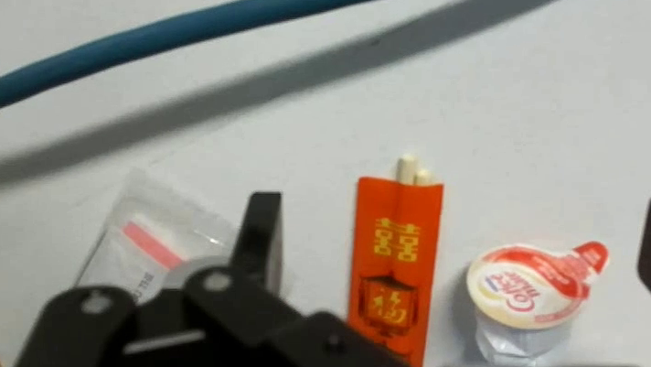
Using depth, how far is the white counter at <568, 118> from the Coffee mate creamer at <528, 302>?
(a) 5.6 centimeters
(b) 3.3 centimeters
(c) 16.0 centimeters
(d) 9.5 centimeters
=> (a) 5.6 centimeters
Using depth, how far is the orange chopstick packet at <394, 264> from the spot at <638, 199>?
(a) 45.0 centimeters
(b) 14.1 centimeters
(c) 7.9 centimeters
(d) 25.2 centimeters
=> (c) 7.9 centimeters
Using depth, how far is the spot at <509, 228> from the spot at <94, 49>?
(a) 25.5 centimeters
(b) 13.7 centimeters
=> (b) 13.7 centimeters
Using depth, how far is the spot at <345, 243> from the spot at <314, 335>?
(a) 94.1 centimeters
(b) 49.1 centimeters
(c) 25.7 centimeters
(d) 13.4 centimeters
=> (d) 13.4 centimeters
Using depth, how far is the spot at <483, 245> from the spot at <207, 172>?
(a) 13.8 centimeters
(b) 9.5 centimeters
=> (b) 9.5 centimeters
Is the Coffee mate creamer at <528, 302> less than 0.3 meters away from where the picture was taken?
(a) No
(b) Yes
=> (b) Yes
